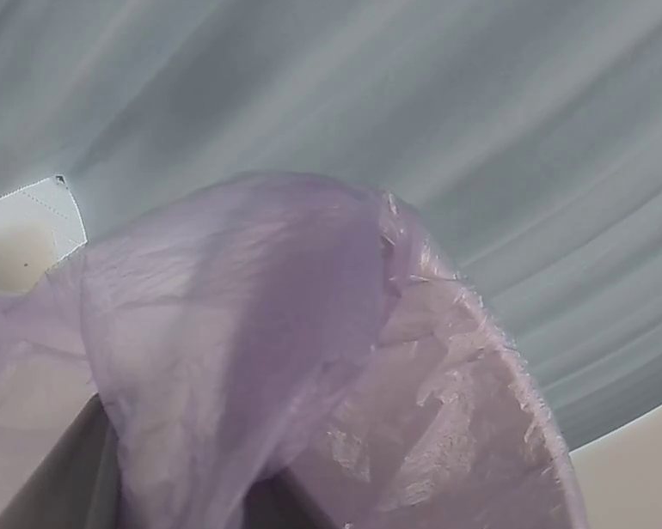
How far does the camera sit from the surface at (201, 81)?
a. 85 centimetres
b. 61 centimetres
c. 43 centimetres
c

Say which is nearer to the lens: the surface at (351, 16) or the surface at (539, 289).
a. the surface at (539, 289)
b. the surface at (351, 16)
b

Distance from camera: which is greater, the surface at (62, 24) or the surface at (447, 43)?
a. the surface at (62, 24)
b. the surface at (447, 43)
b

